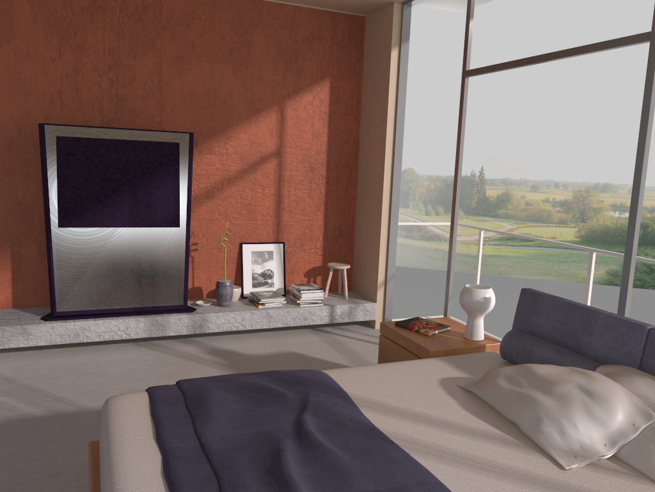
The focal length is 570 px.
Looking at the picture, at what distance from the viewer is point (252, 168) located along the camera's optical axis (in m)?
5.60

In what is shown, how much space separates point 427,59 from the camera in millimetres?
21527

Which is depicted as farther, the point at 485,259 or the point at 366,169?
the point at 485,259

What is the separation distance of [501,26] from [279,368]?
773 inches

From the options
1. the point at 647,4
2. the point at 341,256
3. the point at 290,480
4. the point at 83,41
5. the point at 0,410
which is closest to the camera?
the point at 290,480

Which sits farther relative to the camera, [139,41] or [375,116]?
[375,116]

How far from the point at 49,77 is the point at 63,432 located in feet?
9.88

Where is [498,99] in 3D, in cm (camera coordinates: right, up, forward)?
(634, 541, 2100)

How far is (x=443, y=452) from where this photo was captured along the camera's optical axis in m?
2.17

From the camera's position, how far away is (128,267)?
4.82 metres

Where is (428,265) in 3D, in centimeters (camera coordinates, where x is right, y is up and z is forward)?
(400, -77, 2251)

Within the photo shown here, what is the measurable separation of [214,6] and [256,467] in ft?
14.7

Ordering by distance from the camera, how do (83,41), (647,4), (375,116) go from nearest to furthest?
(83,41)
(375,116)
(647,4)

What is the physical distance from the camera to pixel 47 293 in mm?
5034

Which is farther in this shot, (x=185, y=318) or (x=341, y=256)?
(x=341, y=256)

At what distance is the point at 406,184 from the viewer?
22342mm

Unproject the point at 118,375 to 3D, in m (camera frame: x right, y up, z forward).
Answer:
(-1.57, -0.97, 4.25)

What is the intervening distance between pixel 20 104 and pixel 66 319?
1830mm

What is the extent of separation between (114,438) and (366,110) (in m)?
4.42

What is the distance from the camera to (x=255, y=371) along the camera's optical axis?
4.46 m

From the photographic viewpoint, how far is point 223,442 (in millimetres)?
2110

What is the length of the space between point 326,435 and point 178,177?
130 inches

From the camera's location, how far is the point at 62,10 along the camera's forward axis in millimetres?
4754
